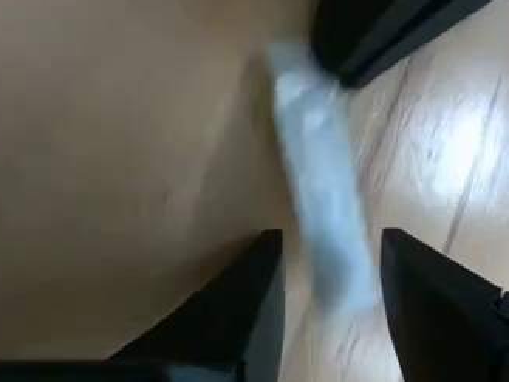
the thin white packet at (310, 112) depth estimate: 0.117 m
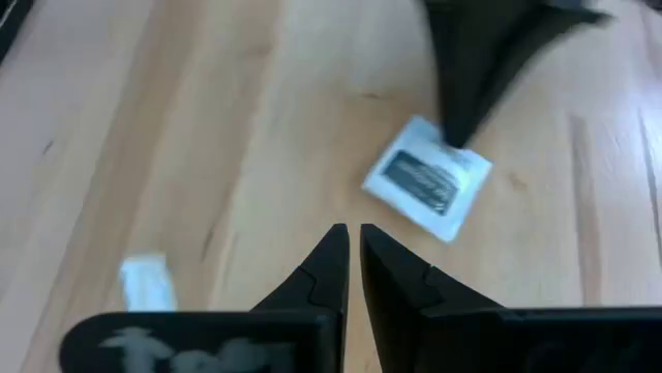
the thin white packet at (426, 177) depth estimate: 0.176 m
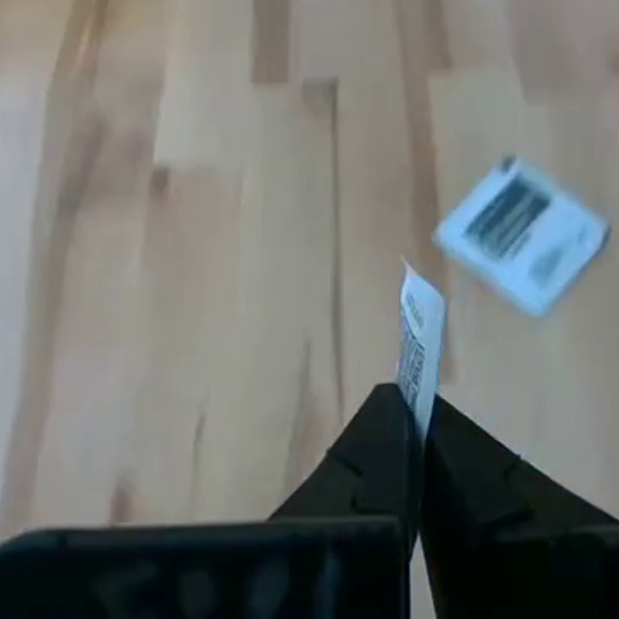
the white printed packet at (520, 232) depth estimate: 0.235 m
